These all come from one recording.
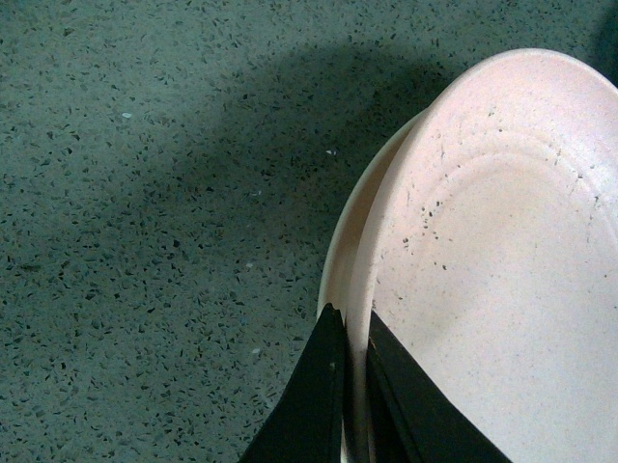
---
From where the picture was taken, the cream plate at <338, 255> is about 12.5cm away.
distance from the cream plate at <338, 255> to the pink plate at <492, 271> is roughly 6.6cm
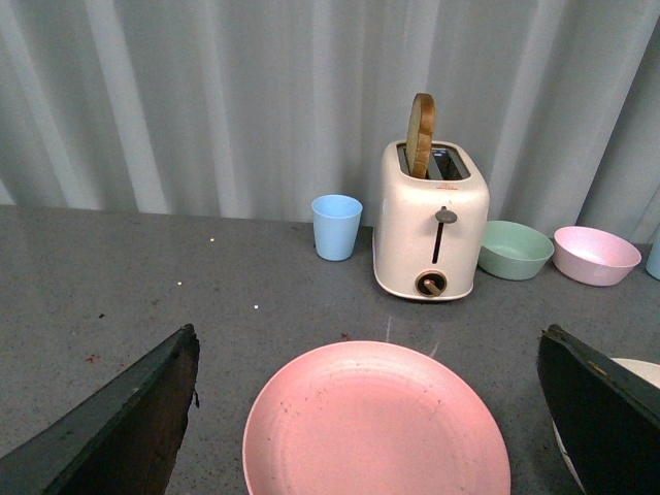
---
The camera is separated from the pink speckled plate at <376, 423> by 40.4cm.
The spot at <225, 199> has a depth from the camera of 74.3cm.
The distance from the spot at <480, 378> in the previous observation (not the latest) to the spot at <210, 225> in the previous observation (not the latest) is 11.9cm.
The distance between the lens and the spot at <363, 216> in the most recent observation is 77.1cm.
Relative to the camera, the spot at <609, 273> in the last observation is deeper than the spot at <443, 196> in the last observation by 11.7cm.
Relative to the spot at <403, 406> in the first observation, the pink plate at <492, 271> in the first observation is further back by 8.1cm.
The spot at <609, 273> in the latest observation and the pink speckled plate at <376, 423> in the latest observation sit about 43.8cm from each other.
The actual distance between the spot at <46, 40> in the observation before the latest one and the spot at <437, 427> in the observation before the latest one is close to 18.7cm.
